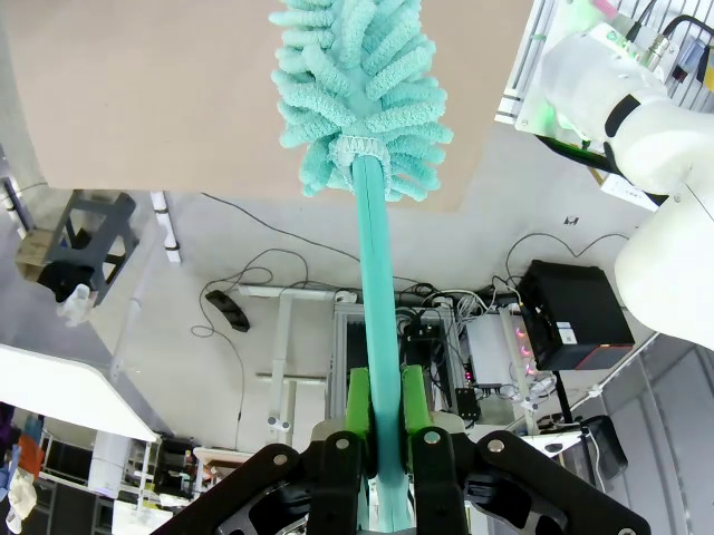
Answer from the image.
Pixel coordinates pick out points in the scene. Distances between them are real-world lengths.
Say how far pixel 562,157 is from pixel 450,28. No need to be exact. Say it as you would aloud.
one hundred twenty-six centimetres
Range to pixel 645,467? No need to be exact. Say it as you would aloud.
two hundred eleven centimetres
Pixel 450,28 is how far from the camera? No need to be exact. Say it as you would aloud.
thirty-five centimetres
Tell me which of pixel 453,247 and pixel 562,157 sits nearer to the lens.
pixel 562,157
